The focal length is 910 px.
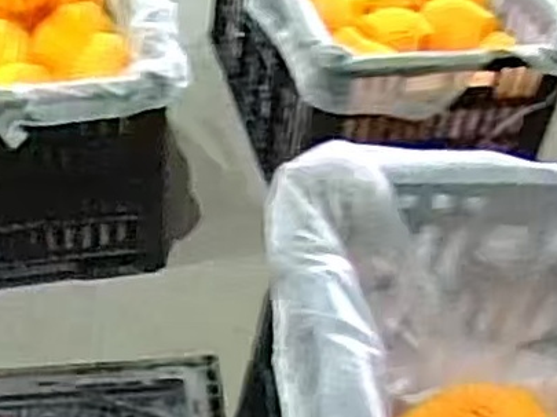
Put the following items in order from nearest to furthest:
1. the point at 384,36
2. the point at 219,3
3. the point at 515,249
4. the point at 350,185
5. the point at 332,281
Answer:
the point at 332,281
the point at 350,185
the point at 515,249
the point at 384,36
the point at 219,3

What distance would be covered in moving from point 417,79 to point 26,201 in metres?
0.480

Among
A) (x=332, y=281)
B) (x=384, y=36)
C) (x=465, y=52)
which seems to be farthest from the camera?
(x=384, y=36)

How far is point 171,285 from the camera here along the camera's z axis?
1118 millimetres

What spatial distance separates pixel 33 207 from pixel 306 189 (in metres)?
0.656

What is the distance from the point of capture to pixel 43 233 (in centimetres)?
106.9

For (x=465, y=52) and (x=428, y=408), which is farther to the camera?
(x=465, y=52)

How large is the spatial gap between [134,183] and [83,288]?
0.145m

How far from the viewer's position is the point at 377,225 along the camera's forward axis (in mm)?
507

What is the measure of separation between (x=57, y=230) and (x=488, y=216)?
2.177ft

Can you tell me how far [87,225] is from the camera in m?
1.082

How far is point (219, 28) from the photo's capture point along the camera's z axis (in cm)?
150.3

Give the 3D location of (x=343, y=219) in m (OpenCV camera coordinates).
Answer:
(0.035, 0.006, 0.492)

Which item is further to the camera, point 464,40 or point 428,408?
point 464,40

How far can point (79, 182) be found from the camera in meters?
1.064

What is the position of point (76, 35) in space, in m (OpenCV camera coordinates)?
(-0.253, -0.216, 1.142)

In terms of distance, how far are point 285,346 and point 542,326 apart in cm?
24.5

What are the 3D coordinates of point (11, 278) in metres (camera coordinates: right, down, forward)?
(-0.317, 0.083, 1.072)

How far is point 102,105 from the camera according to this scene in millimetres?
931

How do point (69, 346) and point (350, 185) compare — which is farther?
point (69, 346)

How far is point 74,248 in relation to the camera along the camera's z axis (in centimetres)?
108.5

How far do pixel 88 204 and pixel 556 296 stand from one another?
2.060 ft

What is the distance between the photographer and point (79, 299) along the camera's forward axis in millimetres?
1099
